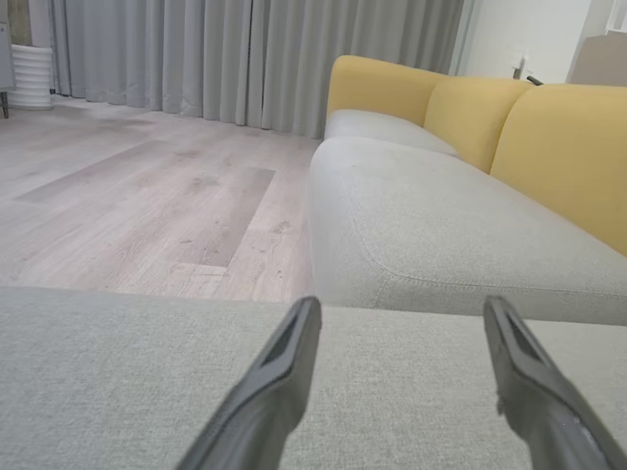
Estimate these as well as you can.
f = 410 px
Which is nearer to us in this shot, the spot at 447,411 or the spot at 151,31?
the spot at 447,411
Do you think the spot at 557,452 or the wood floor at 73,201 is closer to the camera?
the spot at 557,452
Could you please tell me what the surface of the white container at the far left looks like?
It has horizontal ridges running around it.
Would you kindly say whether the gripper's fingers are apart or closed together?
The gripper's fingers are apart, with a clear gap between them.
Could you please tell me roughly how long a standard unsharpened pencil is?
About 19 centimetres
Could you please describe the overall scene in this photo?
The photo shows an indoor living space with a sofa on the right, seen from just above a grey fabric surface. Two dark gripper fingers reach in from the bottom edge. Beyond the sofa there is an open stretch of floor leading to curtains along the back.
Depth check: is the spot at 321,452 in front of the spot at 485,145 from the camera's point of view?
yep
In terms of distance to the camera, which is greater: the spot at 100,170 or the spot at 117,457?
the spot at 100,170
